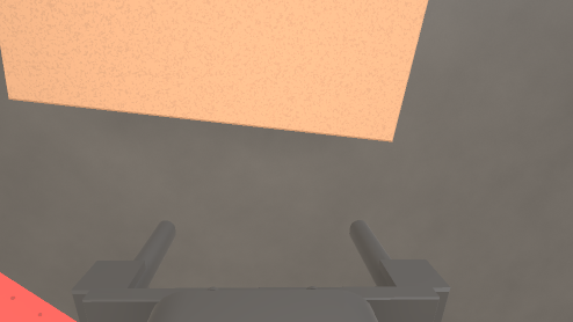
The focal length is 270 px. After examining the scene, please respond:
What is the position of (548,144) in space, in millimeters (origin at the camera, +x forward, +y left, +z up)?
(206, -183, 12)

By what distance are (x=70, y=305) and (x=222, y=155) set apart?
0.614 ft

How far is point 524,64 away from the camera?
0.188 meters

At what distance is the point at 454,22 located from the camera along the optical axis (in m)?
0.176

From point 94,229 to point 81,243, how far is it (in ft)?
0.056

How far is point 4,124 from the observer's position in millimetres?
170

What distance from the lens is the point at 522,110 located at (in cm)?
19.7

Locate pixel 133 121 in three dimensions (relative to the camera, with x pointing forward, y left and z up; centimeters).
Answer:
(17.7, 10.4, 2.7)

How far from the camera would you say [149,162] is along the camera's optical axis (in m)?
0.186

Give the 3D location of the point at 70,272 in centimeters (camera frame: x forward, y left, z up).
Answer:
(20.7, 17.5, -9.0)

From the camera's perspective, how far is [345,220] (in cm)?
21.2

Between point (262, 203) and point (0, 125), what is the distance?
18.6cm

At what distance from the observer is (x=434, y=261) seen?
0.229m

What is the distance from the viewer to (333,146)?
0.194m

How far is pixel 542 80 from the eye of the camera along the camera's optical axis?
0.630ft
